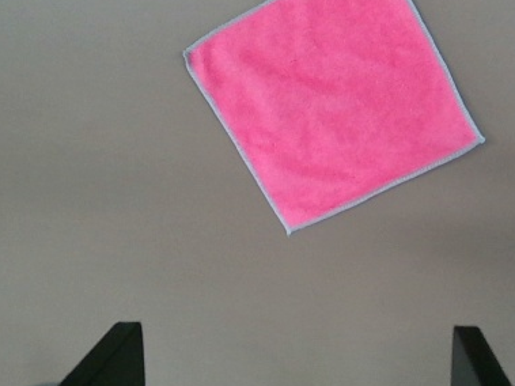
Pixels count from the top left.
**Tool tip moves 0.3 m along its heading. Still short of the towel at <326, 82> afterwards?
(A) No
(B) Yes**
B

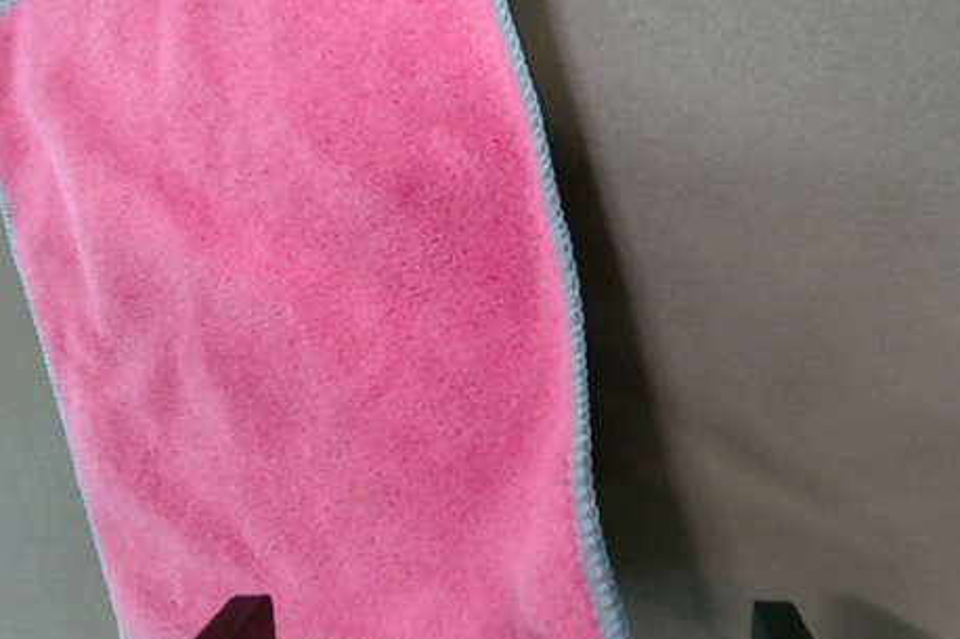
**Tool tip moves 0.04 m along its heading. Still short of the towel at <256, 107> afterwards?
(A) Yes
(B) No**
A

